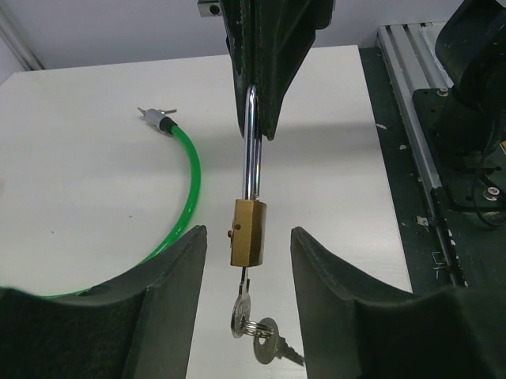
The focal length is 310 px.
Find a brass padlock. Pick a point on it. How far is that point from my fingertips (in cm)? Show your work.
Where the fingertips would meet: at (247, 232), depth ≈ 14.9 cm
Brass padlock: at (247, 234), depth ≈ 11.8 cm
Ahead = object depth − fingertip depth = 11.8 − 14.9 = -3.1 cm
Right of the fingertips ≈ 0.1 cm
Down from the fingertips ≈ -0.3 cm
Total distance = √(ahead² + right² + down²) = √((-3.1)² + 0.1² + (-0.3)²) = 3.1 cm
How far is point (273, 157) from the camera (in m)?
0.39
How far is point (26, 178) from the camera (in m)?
0.42
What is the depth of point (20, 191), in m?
0.41
